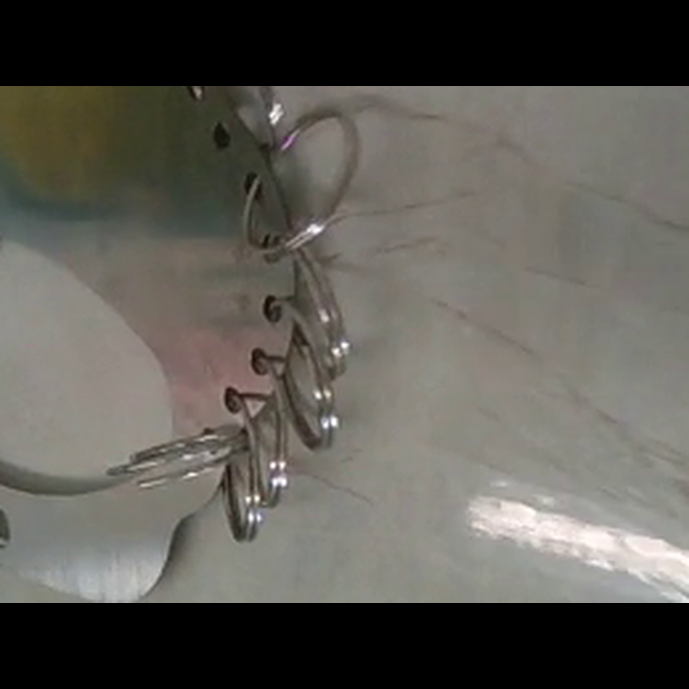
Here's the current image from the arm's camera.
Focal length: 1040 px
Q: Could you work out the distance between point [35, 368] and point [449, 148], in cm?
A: 10.8 cm
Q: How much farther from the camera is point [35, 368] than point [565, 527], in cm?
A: 7.3 cm
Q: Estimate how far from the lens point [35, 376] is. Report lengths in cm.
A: 20.7 cm
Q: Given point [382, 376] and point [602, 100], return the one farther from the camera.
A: point [382, 376]
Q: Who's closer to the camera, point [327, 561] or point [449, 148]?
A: point [449, 148]
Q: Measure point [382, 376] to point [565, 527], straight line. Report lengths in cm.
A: 3.3 cm
